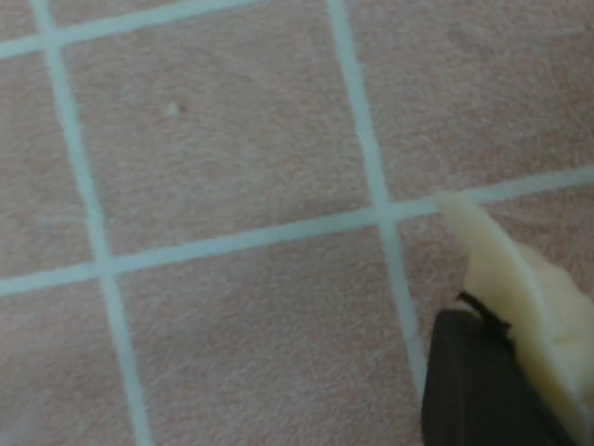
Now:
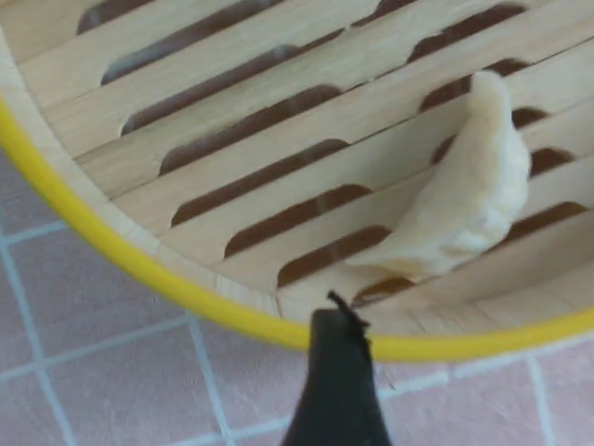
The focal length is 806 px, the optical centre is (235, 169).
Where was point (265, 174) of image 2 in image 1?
out of view
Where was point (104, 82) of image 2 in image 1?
out of view
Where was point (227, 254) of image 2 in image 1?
out of view
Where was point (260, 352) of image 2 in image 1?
out of view
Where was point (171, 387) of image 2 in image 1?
out of view
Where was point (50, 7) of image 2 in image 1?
out of view
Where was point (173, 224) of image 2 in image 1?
out of view
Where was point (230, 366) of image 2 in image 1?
out of view
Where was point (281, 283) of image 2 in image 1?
out of view
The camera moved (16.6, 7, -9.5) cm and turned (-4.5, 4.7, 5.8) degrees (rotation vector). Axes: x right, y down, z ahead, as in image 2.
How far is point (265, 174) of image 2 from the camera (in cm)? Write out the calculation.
Same point in image 1: out of view, so can't triangulate
Estimated depth ≈ 22.2 cm
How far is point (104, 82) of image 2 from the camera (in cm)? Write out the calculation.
Same point in image 1: out of view, so can't triangulate
Estimated depth ≈ 21.8 cm
